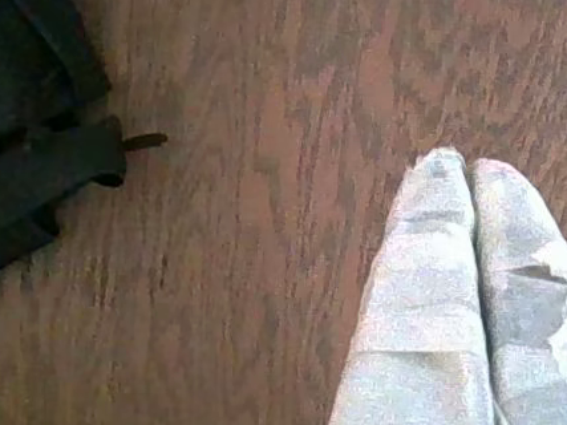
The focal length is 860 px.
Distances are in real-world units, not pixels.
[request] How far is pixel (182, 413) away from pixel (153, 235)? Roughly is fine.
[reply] That's roughly 11 centimeters.
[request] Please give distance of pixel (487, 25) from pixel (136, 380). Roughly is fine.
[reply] Around 31 centimeters, point to point.
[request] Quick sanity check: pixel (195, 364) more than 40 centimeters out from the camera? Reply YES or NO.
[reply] YES
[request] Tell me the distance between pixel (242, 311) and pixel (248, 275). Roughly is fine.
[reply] Just about 2 centimeters.
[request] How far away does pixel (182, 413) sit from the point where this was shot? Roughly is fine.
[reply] Pixel (182, 413) sits about 55 centimeters away.
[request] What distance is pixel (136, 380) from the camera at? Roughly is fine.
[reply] 55 centimeters or so.
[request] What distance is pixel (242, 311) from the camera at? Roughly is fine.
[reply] 54 centimeters from the camera.
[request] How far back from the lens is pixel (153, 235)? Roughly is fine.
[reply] I'd say 55 centimeters.
